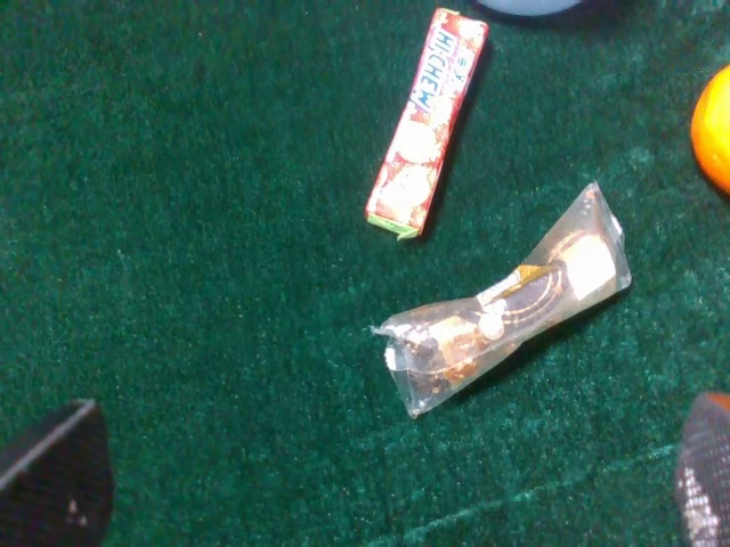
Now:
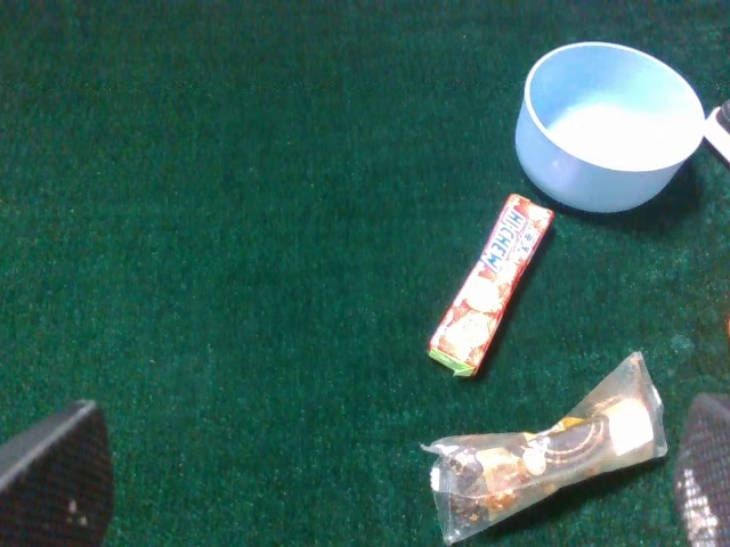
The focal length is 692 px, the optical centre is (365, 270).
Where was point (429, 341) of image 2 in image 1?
[365, 206]
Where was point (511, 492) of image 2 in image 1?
[471, 361]
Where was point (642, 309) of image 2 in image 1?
[596, 124]
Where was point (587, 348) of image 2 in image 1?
[539, 180]
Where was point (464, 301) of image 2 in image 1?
[398, 154]
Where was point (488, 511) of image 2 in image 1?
[449, 382]
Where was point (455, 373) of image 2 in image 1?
[399, 236]
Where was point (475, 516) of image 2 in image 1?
[436, 389]
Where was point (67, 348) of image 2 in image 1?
out of view
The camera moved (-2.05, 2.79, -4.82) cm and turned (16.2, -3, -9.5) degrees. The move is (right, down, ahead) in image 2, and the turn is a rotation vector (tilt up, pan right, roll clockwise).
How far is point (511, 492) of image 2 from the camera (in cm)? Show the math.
In image 1: (471, 361)
Lens distortion: small
Corrected for the turn = (471, 361) rotated by (-16.2, 3, 9.5) degrees = (484, 597)
Disparity in y = 597 - 492 = 105 px
Pixels from centre = 597 - 270 = 327 px
Depth = (focal length * move down - pixels from centre * move ahead) / disparity = (692 * 2.79 - 327 * (-4.82)) / 105 = (1930.68 - (-1576.14)) / 105 = 3506.82 / 105 = 33.4 cm
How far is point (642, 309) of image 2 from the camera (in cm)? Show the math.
In image 1: (596, 124)
Lens distortion: small
Corrected for the turn = (596, 124) rotated by (-16.2, 3, 9.5) degrees = (639, 364)
Disparity in y = 364 - 309 = 55 px
Pixels from centre = 364 - 270 = 94 px
Depth = (focal length * move down - pixels from centre * move ahead) / disparity = (692 * 2.79 - 94 * (-4.82)) / 55 = (1930.68 - (-453.08)) / 55 = 2383.76 / 55 = 43.3 cm
